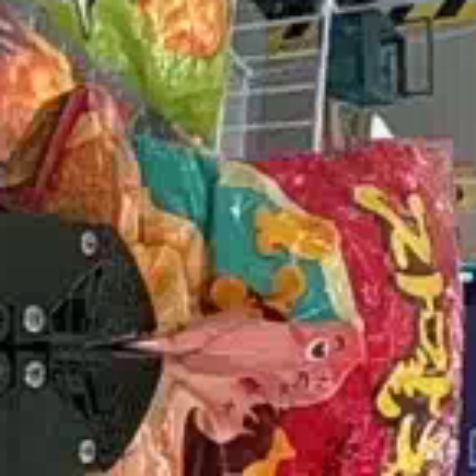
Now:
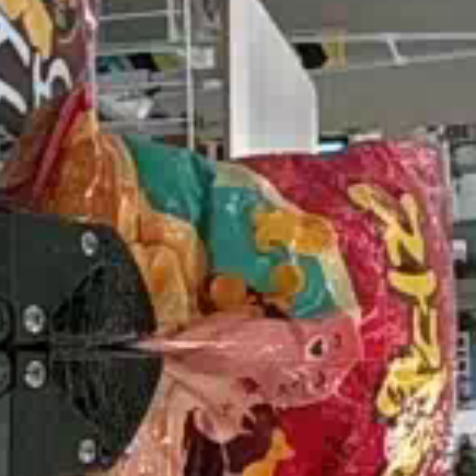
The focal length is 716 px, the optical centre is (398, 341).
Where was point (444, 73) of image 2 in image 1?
out of view
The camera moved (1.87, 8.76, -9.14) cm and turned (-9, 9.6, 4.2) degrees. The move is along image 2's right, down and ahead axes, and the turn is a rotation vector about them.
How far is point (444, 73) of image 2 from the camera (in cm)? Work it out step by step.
In image 1: out of view, so can't triangulate
Estimated depth ~ 233.8 cm
